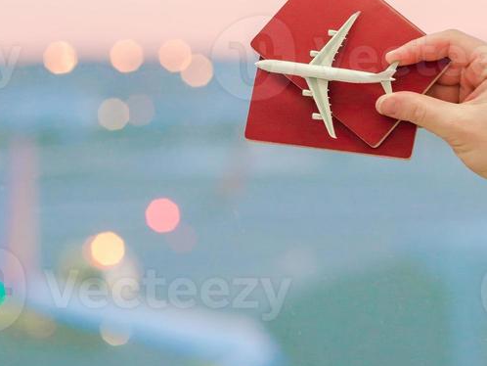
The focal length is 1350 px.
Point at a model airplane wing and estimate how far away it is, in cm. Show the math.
Location: (322, 103)
Endpoints: (315, 79), (332, 138)
Size in the image = √((332 − 315)² + (138 − 79)²) = 61 px
Real size ≈ 4.7 cm
Depth = focal length × real size ÷ size in the image = 1350 × 4.7 ÷ 61 = 104.0 cm
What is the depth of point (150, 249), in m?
1.206
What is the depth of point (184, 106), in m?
1.209
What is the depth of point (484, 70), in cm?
100.8
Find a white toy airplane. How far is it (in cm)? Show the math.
Location: (328, 72)
Endpoints: (259, 68), (395, 70)
Size in the image = √((395 − 259)² + (70 − 68)²) = 136 px
Real size ≈ 10.4 cm
Depth = focal length × real size ÷ size in the image = 1350 × 10.4 ÷ 136 = 103.2 cm
